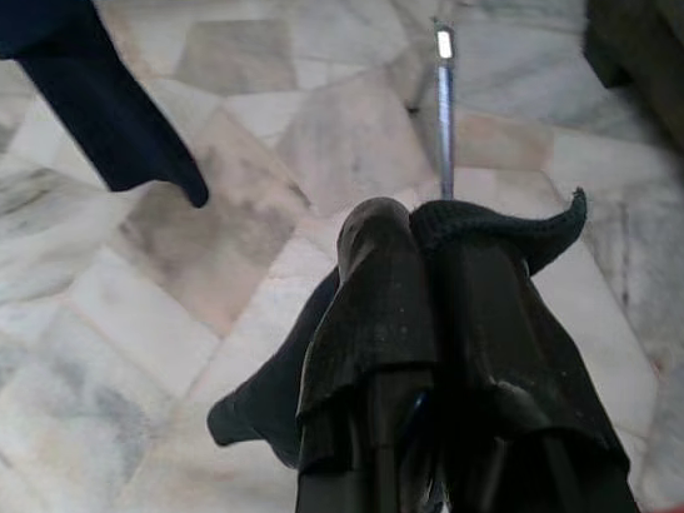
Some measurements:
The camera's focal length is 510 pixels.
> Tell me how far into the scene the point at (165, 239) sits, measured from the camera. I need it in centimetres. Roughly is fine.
92
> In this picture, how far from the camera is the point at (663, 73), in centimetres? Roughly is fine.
81
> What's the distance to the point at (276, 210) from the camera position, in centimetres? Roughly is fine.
93
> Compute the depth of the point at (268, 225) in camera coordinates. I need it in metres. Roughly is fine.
0.91
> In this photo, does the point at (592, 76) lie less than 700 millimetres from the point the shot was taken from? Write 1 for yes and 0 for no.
0
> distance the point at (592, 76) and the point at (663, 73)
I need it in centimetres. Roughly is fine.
21
